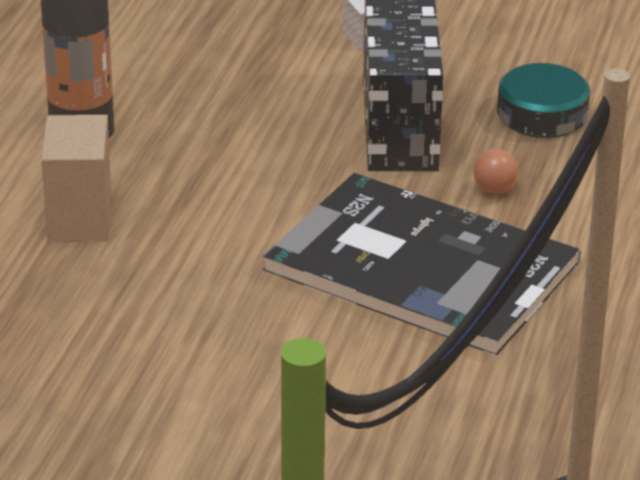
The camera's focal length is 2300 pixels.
What's the depth of the box at 76,178 in this frame? I need it in metres. Roughly is fine.
1.9
Along the viewing direction, how far away is the ball at 495,171? I need it in metres. Roughly is fine.
2.0
How far back is the book at 415,259 relative to point 310,346, as seen by the camera? I need it in metres. Roughly is fine.
0.5
